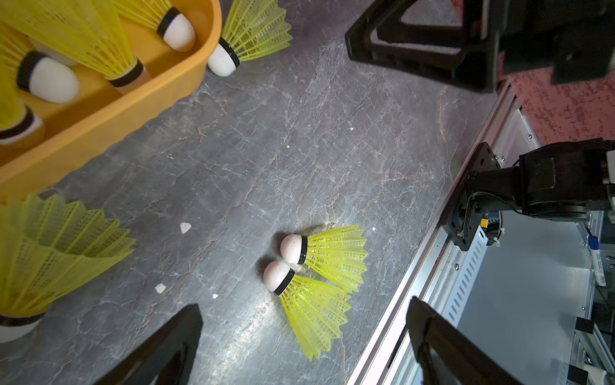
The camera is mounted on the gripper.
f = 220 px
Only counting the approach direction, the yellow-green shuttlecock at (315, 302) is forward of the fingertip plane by 6.7 centimeters.
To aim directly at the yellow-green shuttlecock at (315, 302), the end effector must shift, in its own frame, down.
